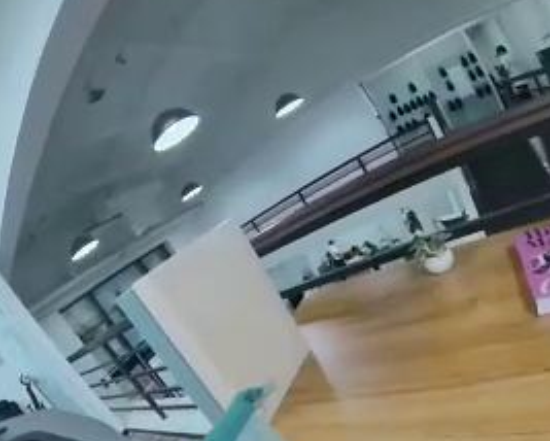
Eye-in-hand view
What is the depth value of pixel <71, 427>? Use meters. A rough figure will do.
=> Roughly 0.11 meters from the viewpoint.
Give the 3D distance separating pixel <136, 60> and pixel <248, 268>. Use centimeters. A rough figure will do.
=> Best guess: 342 centimeters.
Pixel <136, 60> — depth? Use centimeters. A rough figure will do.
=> Somewhere near 316 centimeters.
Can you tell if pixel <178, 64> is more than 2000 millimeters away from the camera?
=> yes
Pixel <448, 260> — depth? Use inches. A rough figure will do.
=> About 25 inches.
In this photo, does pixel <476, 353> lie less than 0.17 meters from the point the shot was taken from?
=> no
